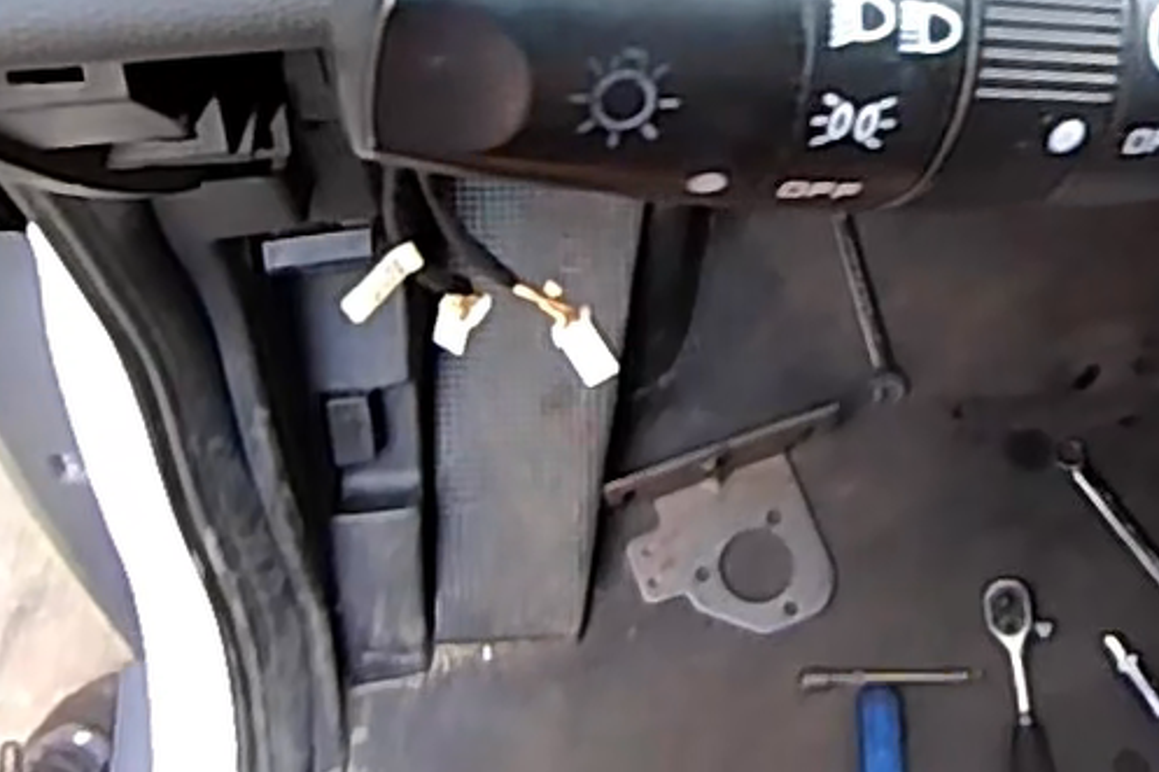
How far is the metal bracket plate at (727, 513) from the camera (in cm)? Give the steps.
Opposite edges: (604, 500), (808, 501)
Physical size across the view ≈ 11.3 cm
Apparent size = √((808 - 604)² + (501 - 500)²) = 204 px
Focal length ≈ 1420 px
Distance from the camera = focal length · physical size / apparent size = 1420 · 11.3 / 204 = 78.7 cm
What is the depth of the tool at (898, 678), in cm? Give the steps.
Opposite edges: (798, 679), (972, 679)
Physical size across the view ≈ 9.6 cm
Apparent size = 972 - 798 = 174 px
Distance from the camera = focal length · physical size / apparent size = 1420 · 9.6 / 174 = 78.3 cm
